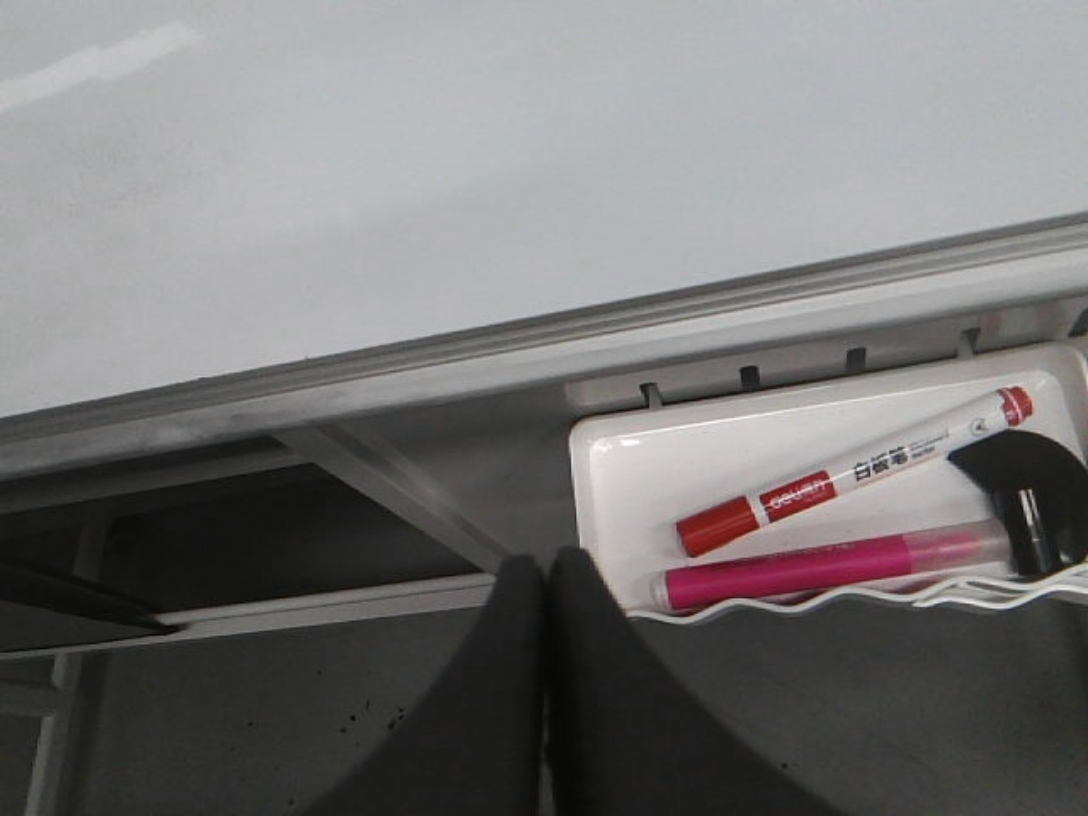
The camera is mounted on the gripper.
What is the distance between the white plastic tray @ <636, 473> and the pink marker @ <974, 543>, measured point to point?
It's about 130 mm.
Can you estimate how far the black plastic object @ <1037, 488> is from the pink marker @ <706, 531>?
Just about 123 mm.
